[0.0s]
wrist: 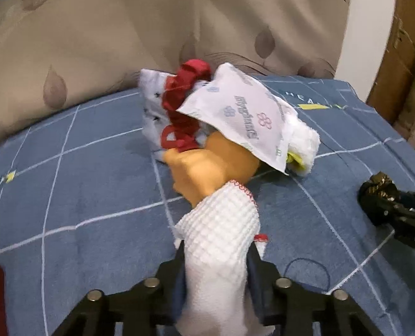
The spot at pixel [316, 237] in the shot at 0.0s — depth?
135 millimeters
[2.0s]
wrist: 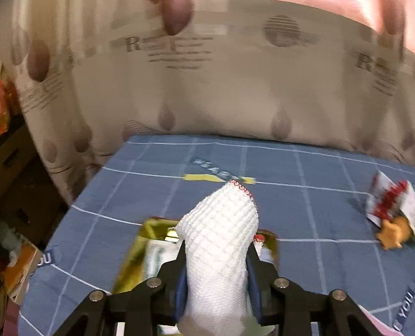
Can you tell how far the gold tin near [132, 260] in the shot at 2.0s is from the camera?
207 millimeters
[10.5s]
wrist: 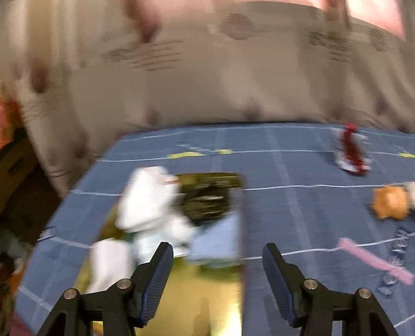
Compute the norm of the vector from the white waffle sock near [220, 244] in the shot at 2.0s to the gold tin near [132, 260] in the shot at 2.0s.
167 millimeters
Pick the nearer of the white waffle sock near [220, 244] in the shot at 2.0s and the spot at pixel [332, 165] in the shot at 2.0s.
the white waffle sock near [220, 244] in the shot at 2.0s
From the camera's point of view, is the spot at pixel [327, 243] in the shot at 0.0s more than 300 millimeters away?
no
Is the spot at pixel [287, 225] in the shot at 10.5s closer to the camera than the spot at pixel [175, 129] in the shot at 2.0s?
yes
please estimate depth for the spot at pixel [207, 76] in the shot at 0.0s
149 millimeters
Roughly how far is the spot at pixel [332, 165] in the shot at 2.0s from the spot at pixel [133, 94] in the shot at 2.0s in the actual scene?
526 millimeters
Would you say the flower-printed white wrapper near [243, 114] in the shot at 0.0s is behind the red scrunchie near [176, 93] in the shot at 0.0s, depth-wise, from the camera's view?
no
